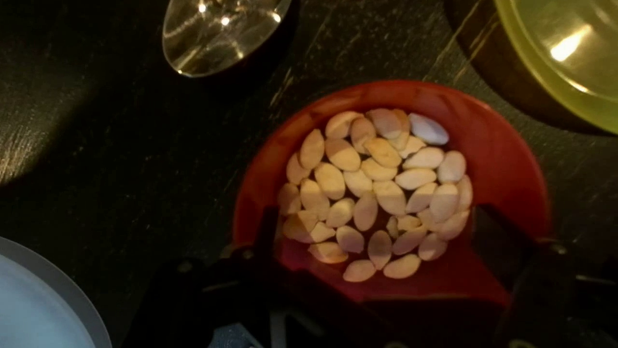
What's the straight distance from pixel 16,15 over to pixel 168,65 in inches? approximately 2.8 inches
How far does the camera sit from the bin at pixel 39,310 in inches? approximately 7.1 inches
Can you estimate how far the bin at pixel 39,310 is from the green bowl at pixel 536,63 in inches? approximately 10.2 inches
Farther one, the shiny spoon at pixel 222,34 or pixel 170,68? pixel 170,68
Which of pixel 349,47 and pixel 198,249 is at the front, depth-wise? pixel 349,47
What's the distance from my viewpoint to the green bowl at pixel 536,63 in inches? approximately 5.8 inches
What depth would a depth sensor at the camera report for pixel 16,15 in inches? approximately 6.4 inches
How much distance separates the camera from pixel 419,185 in inches? approximately 6.5 inches
